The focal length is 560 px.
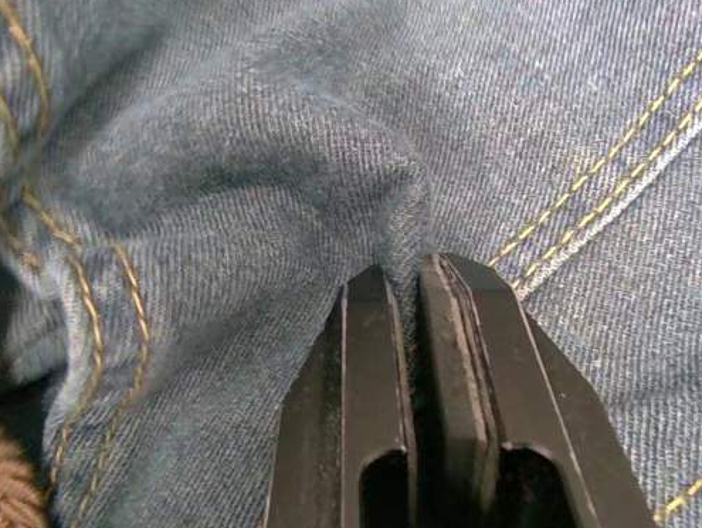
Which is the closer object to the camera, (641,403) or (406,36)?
(641,403)

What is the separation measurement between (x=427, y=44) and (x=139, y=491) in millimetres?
94

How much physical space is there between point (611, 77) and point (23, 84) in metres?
0.099

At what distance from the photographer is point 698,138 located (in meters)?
0.098

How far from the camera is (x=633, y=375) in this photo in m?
0.089

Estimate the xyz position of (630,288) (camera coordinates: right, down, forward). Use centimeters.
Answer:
(4.8, 0.4, 9.3)

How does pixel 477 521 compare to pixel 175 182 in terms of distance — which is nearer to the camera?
pixel 477 521

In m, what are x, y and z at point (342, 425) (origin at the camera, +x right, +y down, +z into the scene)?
(-0.001, 0.017, 0.061)

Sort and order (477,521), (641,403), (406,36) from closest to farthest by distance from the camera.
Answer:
(477,521) < (641,403) < (406,36)

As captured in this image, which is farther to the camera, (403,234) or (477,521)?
(403,234)

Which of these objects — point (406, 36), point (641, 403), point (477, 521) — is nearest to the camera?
point (477, 521)

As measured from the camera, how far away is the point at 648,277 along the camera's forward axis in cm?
9.3

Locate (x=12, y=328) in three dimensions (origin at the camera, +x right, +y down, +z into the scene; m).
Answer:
(-0.055, 0.010, 0.094)

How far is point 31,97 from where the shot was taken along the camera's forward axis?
0.084 meters

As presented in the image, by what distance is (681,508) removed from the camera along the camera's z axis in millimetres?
81

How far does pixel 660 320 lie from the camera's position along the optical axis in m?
0.091

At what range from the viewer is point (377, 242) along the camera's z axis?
3.70 inches

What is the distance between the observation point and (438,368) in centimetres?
6.7

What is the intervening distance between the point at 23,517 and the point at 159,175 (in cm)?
5.5

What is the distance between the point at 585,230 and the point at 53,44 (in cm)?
9.0

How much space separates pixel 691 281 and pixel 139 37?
0.105 metres

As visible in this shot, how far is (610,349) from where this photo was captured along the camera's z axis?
0.297 feet

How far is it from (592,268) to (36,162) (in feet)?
0.307
